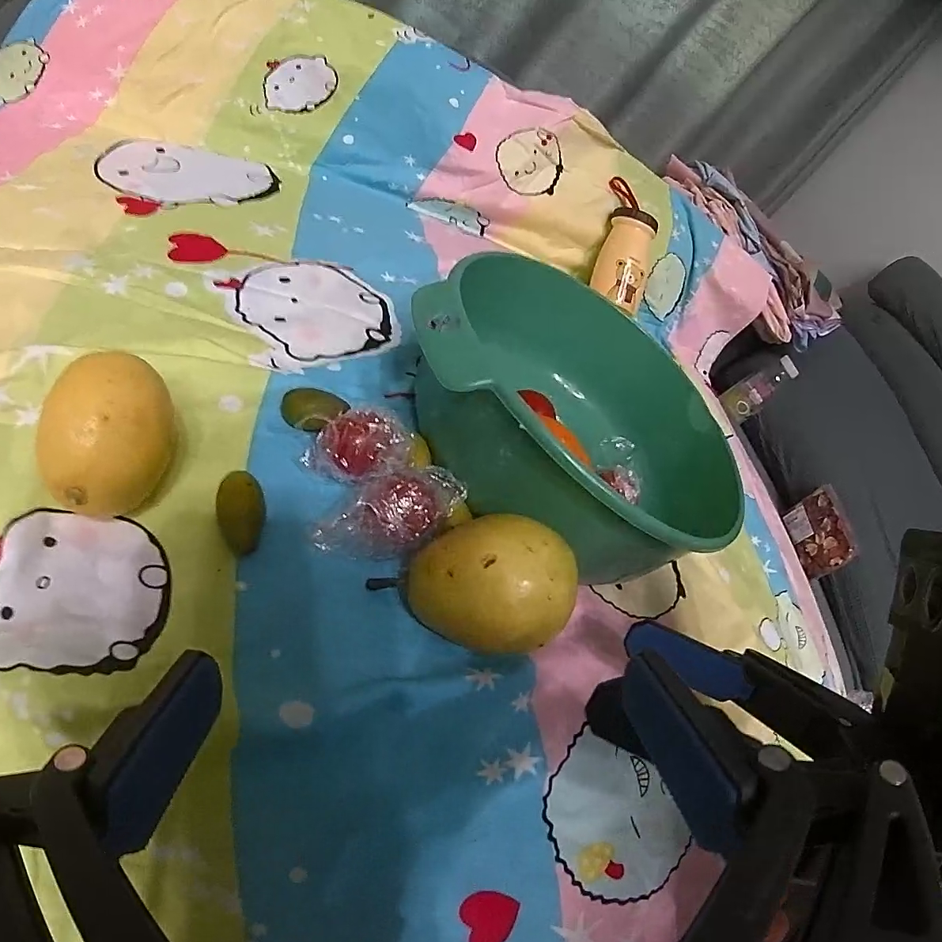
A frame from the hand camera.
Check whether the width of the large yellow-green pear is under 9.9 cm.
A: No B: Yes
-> B
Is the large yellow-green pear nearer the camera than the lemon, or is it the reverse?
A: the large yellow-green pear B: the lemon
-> B
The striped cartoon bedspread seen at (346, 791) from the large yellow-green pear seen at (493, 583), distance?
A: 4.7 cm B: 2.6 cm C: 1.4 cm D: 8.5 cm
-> D
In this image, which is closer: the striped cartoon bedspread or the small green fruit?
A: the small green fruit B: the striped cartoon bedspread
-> B
